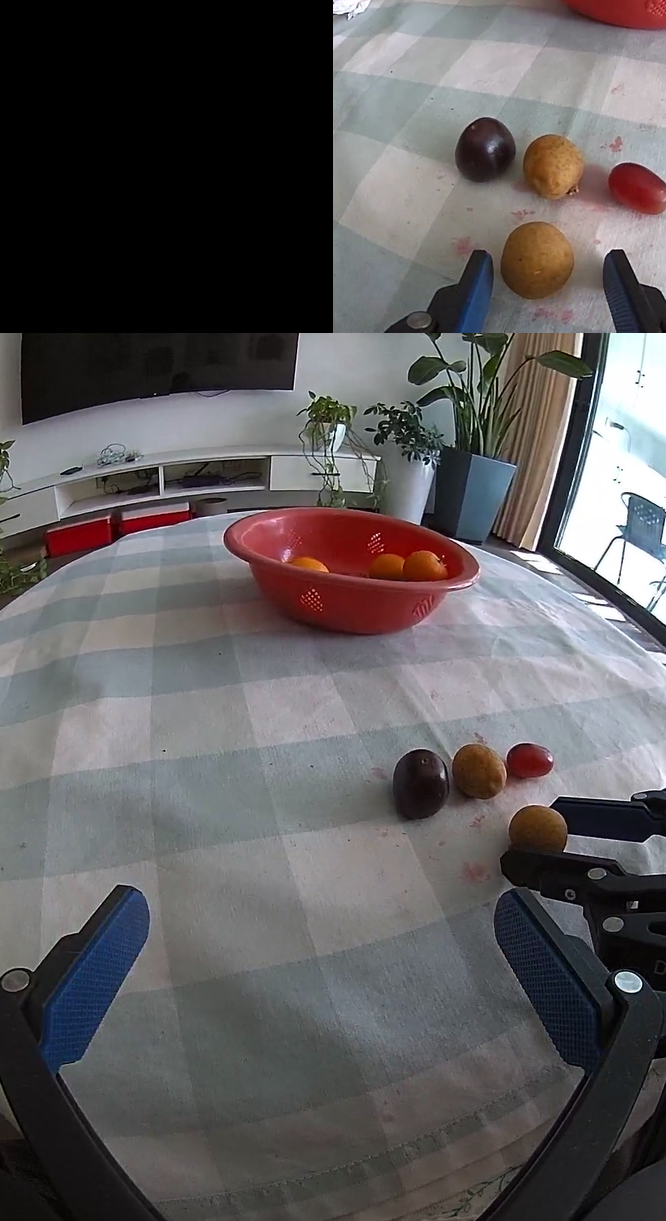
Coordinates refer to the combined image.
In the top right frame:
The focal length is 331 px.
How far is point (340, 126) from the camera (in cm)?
19.4
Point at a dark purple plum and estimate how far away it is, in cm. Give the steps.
Position in the image: (484, 149)
Endpoints: (461, 173), (507, 128)
Size in pixels = √((507 − 461)² + (173 − 128)²) = 64 px
Real size ≈ 3.0 cm
Depth = focal length × real size / size in pixels = 331 × 3.0 / 64 = 15.5 cm
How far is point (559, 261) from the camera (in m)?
0.113
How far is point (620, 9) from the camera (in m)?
0.200
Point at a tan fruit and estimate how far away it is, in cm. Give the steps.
Position in the image: (553, 165)
Endpoints: (543, 197), (562, 136)
Size in pixels = √((562 − 543)² + (197 − 136)²) = 64 px
Real size ≈ 2.8 cm
Depth = focal length × real size / size in pixels = 331 × 2.8 / 64 = 14.5 cm
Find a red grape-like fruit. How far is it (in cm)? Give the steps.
Position in the image: (638, 187)
Endpoints: (630, 209), (646, 168)
Size in pixels = √((646 − 630)² + (209 − 168)²) = 44 px
Real size ≈ 1.9 cm
Depth = focal length × real size / size in pixels = 331 × 1.9 / 44 = 14.3 cm
